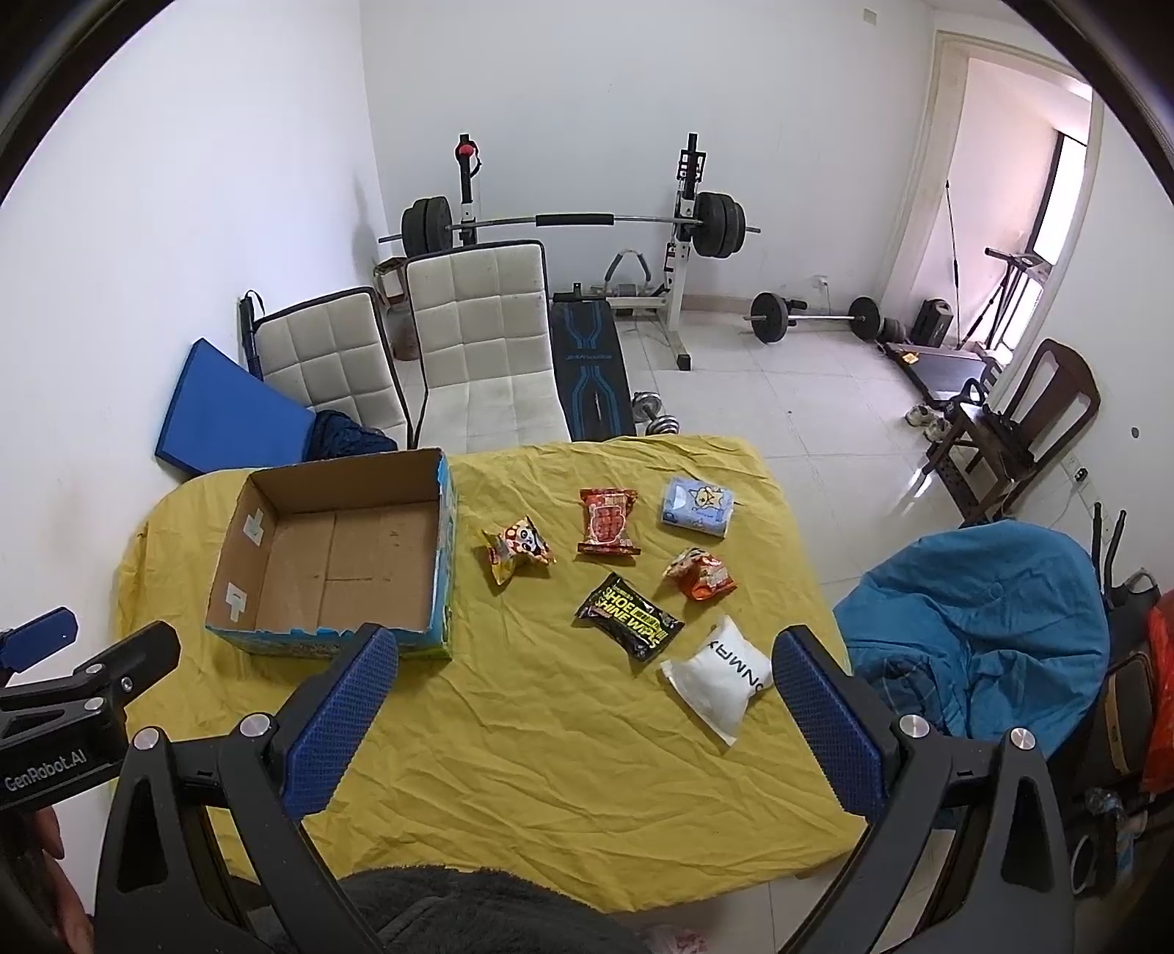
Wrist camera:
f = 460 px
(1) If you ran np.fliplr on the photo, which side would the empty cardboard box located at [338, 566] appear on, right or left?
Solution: right
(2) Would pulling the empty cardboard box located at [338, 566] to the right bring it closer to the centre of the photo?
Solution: yes
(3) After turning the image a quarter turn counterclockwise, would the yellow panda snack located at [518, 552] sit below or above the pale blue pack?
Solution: below
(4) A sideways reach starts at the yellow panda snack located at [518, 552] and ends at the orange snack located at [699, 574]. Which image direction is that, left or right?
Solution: right
